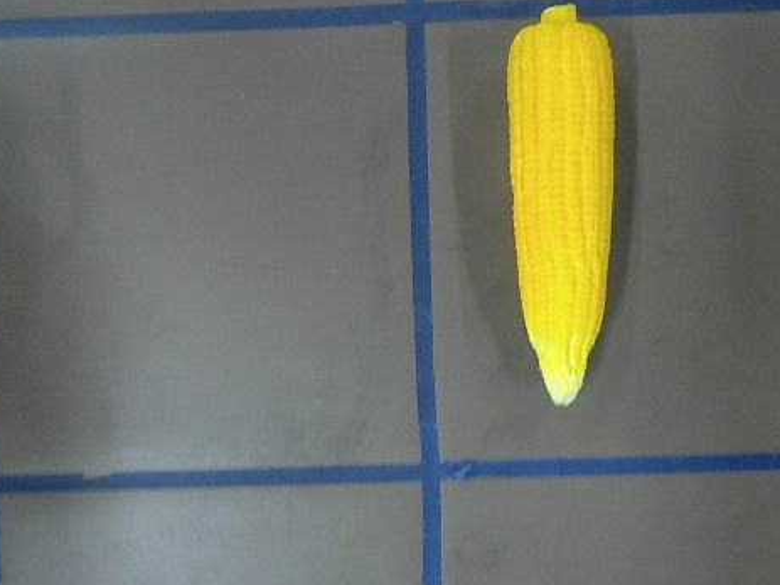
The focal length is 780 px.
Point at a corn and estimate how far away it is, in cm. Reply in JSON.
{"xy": [558, 56], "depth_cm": 36.0}
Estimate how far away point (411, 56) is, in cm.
39.9
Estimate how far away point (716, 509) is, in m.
0.427
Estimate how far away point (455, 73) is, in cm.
40.0
